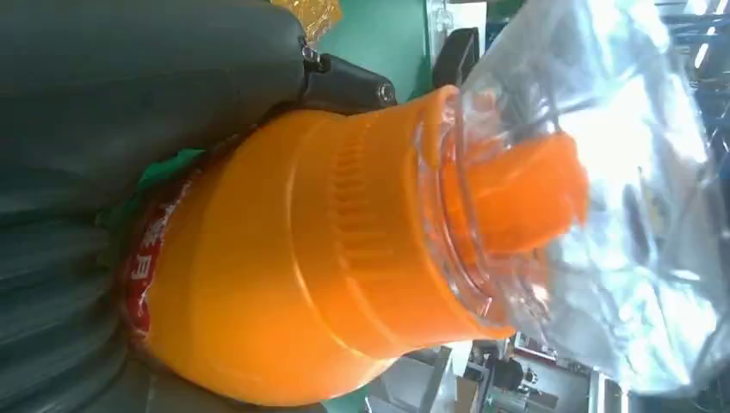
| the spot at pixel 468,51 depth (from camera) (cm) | 87 |
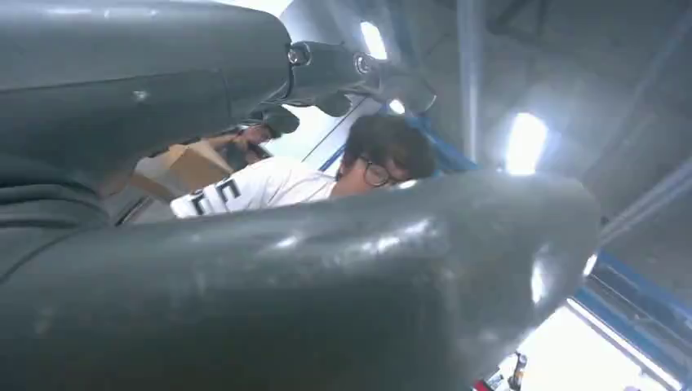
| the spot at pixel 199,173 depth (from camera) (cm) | 106 |
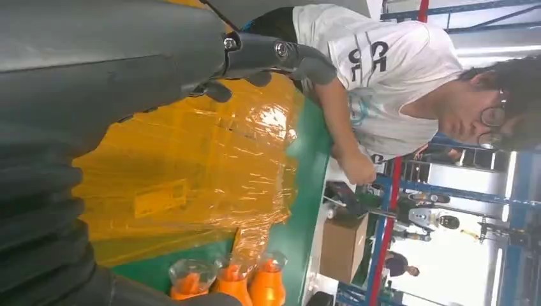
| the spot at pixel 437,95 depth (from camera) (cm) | 70 |
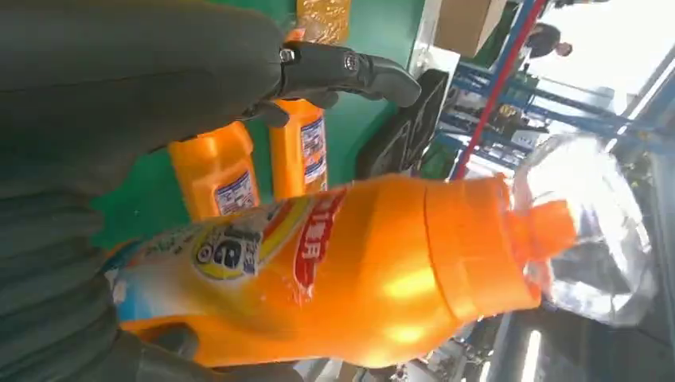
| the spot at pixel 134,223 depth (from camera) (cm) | 31 |
